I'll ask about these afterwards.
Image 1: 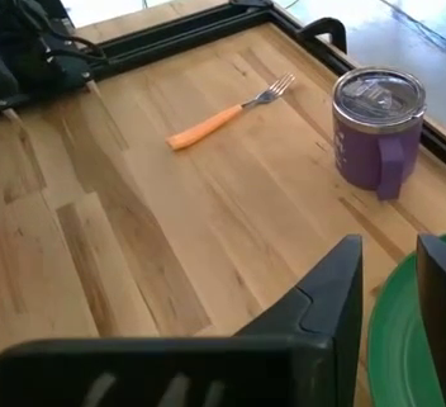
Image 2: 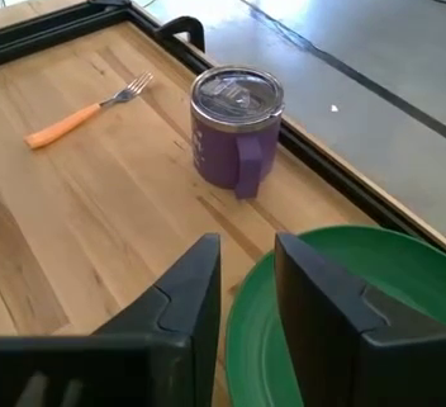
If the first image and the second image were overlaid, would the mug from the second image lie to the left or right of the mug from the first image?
Left.
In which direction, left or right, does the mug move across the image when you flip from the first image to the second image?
Left.
